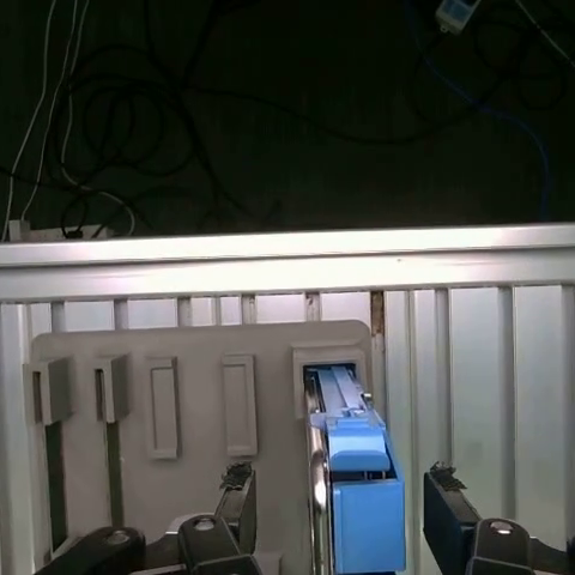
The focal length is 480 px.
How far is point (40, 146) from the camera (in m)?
1.13
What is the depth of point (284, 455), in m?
0.28
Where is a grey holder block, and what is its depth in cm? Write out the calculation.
Pixel: (236, 365)
Edges: (238, 354), (241, 455)
Span in the image = √((241 − 238)² + (455 − 354)²) = 101 px
Physical span ≈ 5.9 cm
Distance from the camera = focal length × physical span ÷ span in the image = 480 × 5.9 ÷ 101 = 28.0 cm
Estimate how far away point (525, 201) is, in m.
1.12
